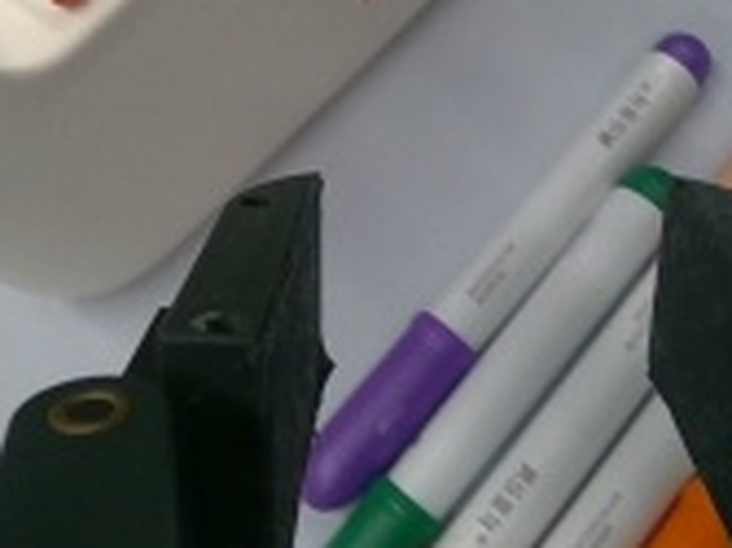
- Could you check which is nearer to the camera, the surface at (664, 50) or the surface at (151, 431)?
A: the surface at (664, 50)
B: the surface at (151, 431)
- B
- What is the depth value of the surface at (348, 326)?
A: 0.12 m
B: 0.23 m
C: 0.46 m
D: 0.90 m
- B
- What distance is the surface at (85, 234) from the camera at?
A: 0.21 m
B: 0.12 m
C: 0.39 m
- A
- In the actual world, the surface at (664, 50) is how far from the surface at (85, 234)?
A: 0.07 m
B: 0.14 m
- B
- How much distance separates the camera from the surface at (523, 383)?
A: 0.84 m
B: 0.41 m
C: 1.72 m
D: 0.20 m
- D
